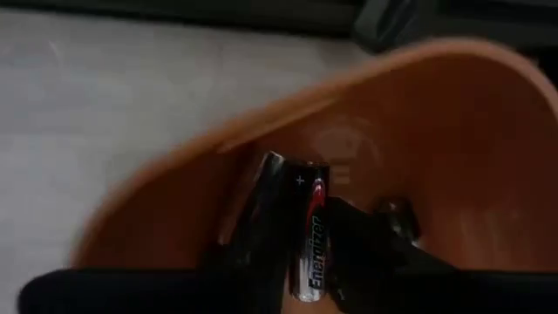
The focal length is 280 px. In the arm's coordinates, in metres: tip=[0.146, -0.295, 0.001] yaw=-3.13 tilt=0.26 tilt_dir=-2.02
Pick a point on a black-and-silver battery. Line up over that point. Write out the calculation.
Black-and-silver battery: at (310, 174)
Spot straight below the gripper: (308, 206)
Error right in the image ≈ -0.003 m
Error up in the image ≈ 0.015 m
Image right, in the arm's axes = (cos(yaw), sin(yaw)) = (cos(-3.13), sin(-3.13)) = (-1.000, -0.012)
Image up, in the arm's axes = (-sin(yaw), cos(yaw)) = (0.012, -1.000)
Move = error right × image right + error up × image up = -0.003 × (-1.000, -0.012) + 0.015 × (0.012, -1.000) = (0.003, -0.015) m
Target = tip + move = (0.146, -0.295) + (0.003, -0.015) = (0.149, -0.310) m
Distance to move = √(0.003² + (-0.015)²) = 0.015 m
Lined up already (within 0.02 m)? 0.015 < 0.02, so yes
